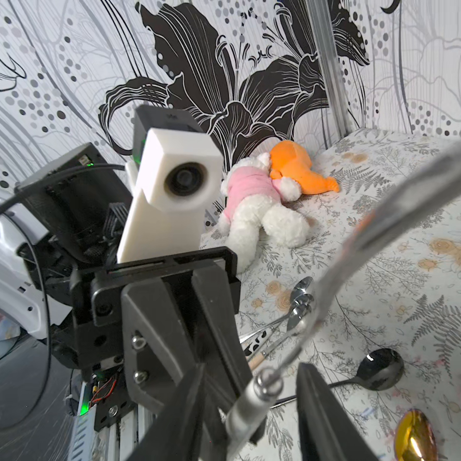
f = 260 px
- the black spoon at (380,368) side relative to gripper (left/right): right
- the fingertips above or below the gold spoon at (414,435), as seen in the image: above
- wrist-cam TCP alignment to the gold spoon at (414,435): 14.6 centimetres right; 17.0 centimetres down
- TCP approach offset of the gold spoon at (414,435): 7.0 centimetres
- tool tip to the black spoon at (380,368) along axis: 12.8 centimetres
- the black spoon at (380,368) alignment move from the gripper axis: 13.9 centimetres right; 16.4 centimetres down
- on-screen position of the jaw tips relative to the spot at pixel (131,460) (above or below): above
